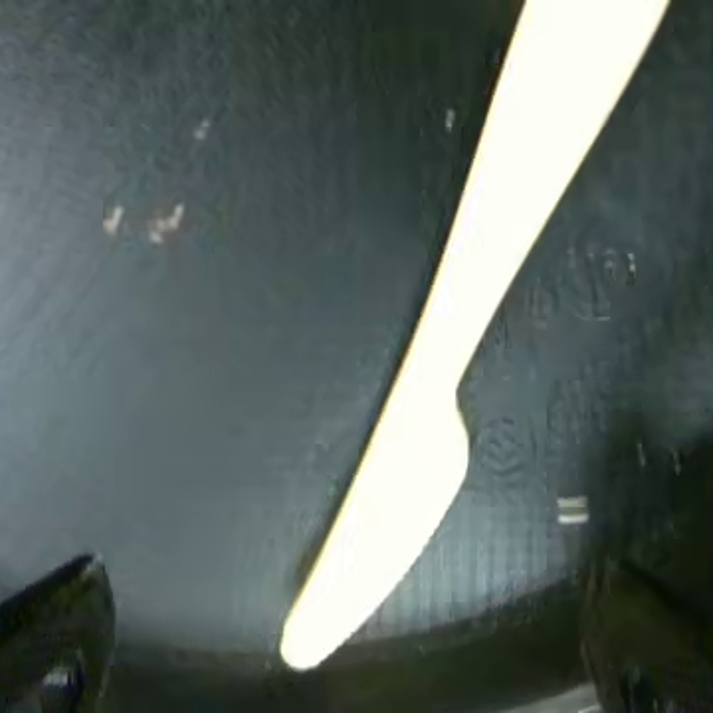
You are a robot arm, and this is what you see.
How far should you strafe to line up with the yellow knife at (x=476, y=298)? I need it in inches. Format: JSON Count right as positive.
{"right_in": 1.1}
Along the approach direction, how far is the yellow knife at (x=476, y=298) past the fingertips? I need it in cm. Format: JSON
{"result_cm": 6.2}
